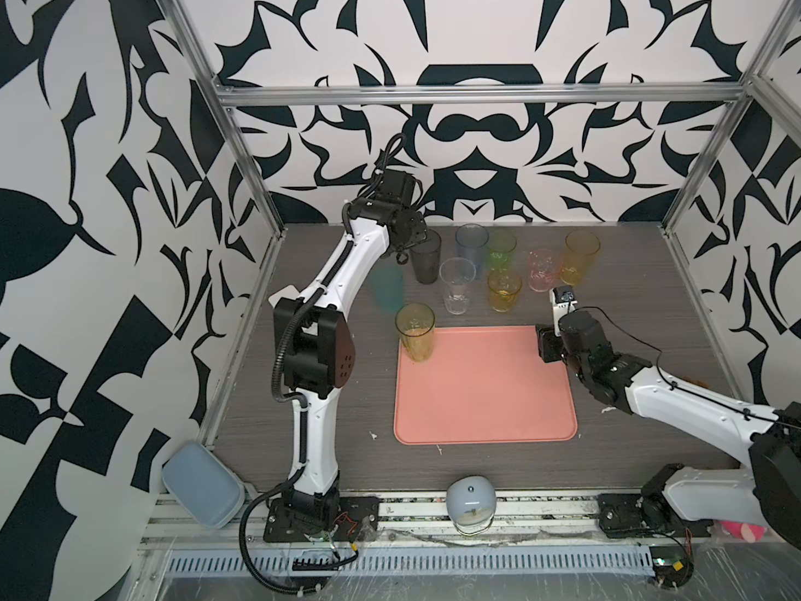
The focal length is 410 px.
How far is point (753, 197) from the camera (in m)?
0.95
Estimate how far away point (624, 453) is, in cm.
83.5
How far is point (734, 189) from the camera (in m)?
1.01
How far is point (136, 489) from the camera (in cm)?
73.9
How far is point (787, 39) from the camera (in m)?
0.85
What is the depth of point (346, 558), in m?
0.71
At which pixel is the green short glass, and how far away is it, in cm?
(501, 243), 107.7 cm
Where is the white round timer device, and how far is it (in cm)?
(472, 500), 69.8 cm
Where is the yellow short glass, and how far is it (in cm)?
(504, 285), 105.2 cm
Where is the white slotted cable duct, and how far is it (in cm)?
(504, 558), 71.7 cm
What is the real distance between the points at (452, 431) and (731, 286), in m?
0.76
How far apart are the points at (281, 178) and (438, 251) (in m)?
0.51
